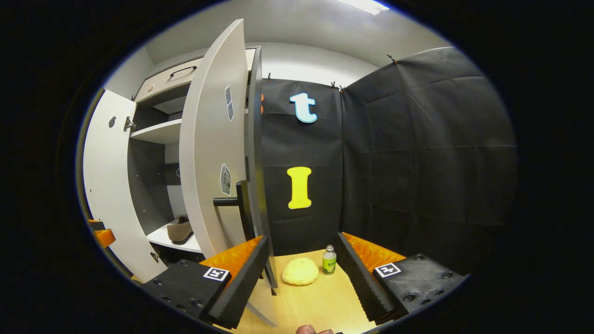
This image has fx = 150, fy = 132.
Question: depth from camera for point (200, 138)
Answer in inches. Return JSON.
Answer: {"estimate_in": 6.5}

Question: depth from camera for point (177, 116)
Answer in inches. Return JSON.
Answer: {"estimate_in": 20.0}

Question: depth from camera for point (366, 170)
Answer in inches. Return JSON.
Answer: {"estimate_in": 33.8}

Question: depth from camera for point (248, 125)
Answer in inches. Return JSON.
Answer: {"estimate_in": 13.0}

